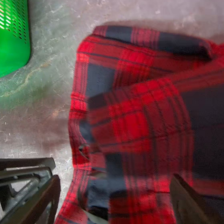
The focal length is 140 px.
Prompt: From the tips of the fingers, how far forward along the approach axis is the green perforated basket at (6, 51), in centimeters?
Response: 19.9 cm from the fingertips.

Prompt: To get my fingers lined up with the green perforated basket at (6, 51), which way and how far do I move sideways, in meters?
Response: About 0.189 m left.

